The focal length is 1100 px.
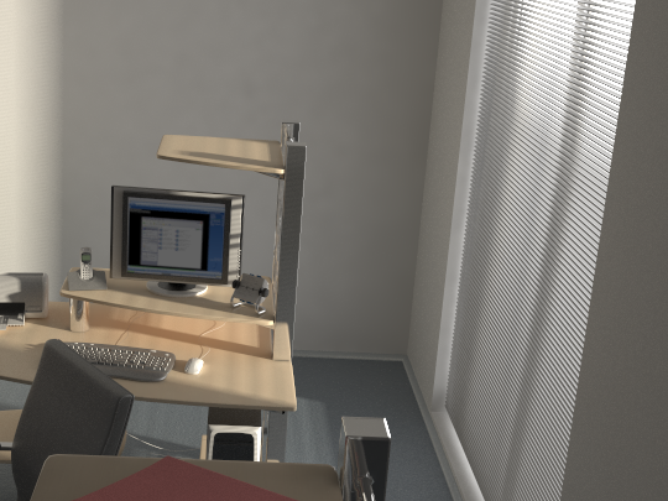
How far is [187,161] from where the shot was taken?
4.02m

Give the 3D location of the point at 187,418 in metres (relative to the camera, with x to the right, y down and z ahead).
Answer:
(-0.71, 0.81, 5.29)

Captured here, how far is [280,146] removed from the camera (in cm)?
437

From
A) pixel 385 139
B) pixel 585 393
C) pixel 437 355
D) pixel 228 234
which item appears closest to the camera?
pixel 585 393

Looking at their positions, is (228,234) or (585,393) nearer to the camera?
(585,393)

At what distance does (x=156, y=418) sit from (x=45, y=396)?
2.01 metres

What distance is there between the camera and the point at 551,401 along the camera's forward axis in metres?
3.73

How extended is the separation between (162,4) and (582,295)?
301 centimetres

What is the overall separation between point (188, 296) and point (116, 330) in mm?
322

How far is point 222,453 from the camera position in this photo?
13.1 feet

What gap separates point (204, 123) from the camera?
5773mm

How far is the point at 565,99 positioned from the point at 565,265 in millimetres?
587

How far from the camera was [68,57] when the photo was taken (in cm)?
561

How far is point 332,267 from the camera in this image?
6061 mm

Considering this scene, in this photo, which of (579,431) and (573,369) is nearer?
(579,431)

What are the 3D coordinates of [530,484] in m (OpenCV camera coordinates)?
(0.70, 0.84, 3.95)

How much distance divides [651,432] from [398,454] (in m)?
2.49

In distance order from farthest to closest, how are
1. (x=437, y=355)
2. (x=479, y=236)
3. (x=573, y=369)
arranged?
(x=437, y=355) → (x=479, y=236) → (x=573, y=369)

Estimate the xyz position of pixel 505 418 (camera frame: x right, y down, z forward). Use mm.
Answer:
(669, 659, 4325)

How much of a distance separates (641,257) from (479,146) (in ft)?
7.19

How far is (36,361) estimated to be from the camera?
3978 millimetres

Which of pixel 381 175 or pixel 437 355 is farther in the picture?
pixel 381 175

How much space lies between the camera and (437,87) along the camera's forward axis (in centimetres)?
573
